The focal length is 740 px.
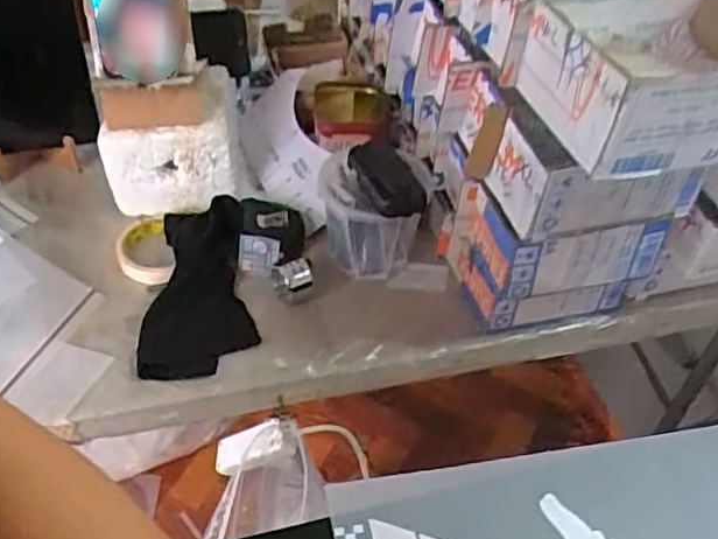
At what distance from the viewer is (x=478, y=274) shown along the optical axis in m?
0.76

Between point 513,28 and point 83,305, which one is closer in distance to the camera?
point 513,28

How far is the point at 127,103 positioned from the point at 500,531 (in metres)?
0.59

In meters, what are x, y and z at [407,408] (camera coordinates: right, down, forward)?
(0.109, 0.317, 1.654)

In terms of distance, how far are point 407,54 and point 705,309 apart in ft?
1.43

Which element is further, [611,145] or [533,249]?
[533,249]

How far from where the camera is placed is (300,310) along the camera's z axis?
78.9 centimetres

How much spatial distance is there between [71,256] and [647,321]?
64.0 centimetres

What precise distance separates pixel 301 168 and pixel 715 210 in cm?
44.6

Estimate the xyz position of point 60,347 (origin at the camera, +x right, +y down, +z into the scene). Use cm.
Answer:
(-29.9, 7.8, 72.5)

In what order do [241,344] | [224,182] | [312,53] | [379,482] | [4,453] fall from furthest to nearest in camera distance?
[312,53]
[224,182]
[241,344]
[379,482]
[4,453]

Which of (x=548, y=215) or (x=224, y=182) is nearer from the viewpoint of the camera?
(x=548, y=215)

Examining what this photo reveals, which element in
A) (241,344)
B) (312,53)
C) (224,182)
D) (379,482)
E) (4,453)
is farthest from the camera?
(312,53)

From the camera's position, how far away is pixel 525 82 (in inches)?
24.62

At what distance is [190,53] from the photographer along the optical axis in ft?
2.65

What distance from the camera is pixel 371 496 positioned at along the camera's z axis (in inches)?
18.73

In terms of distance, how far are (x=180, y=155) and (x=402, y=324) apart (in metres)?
0.31

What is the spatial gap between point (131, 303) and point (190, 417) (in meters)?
0.16

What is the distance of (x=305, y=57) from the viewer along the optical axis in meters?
1.09

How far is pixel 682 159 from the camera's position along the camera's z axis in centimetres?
55.1

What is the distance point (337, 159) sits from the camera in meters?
0.83

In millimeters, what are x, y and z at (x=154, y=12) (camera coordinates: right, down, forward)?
(-202, -252, 747)

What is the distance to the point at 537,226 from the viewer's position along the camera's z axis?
2.021 feet
